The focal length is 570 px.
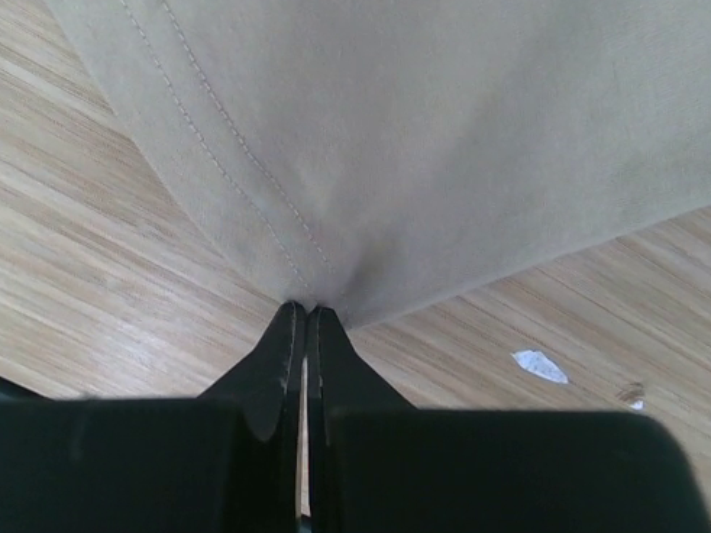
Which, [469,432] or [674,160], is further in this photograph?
[674,160]

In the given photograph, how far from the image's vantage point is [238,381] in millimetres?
92

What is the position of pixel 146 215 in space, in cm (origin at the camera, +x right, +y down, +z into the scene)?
(-5.2, -1.3, 13.8)

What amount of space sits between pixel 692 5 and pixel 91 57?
12.4 centimetres

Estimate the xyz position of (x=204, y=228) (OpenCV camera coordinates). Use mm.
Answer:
(-38, -10, 140)

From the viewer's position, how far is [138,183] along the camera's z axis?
0.134 metres

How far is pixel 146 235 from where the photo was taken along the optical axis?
14.1cm

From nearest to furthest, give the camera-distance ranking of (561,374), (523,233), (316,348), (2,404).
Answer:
1. (2,404)
2. (316,348)
3. (523,233)
4. (561,374)

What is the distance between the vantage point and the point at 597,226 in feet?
0.448

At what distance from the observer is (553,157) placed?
0.424 ft

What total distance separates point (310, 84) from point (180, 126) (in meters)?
0.032

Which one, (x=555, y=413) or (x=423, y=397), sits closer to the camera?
(x=555, y=413)

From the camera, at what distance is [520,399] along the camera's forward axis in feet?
0.539

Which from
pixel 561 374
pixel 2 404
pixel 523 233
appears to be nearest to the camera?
pixel 2 404

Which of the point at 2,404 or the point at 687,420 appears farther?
the point at 687,420

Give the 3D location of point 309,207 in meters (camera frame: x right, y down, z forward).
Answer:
(-0.011, -0.014, 0.137)

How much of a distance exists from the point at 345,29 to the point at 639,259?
0.289 feet

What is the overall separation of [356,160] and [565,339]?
7.3 cm

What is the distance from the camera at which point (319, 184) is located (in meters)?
0.134

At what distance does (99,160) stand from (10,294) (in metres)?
0.053

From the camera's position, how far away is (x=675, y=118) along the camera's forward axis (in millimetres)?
124

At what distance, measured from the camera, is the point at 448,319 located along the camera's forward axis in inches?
5.94

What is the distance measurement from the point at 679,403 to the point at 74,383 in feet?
0.575
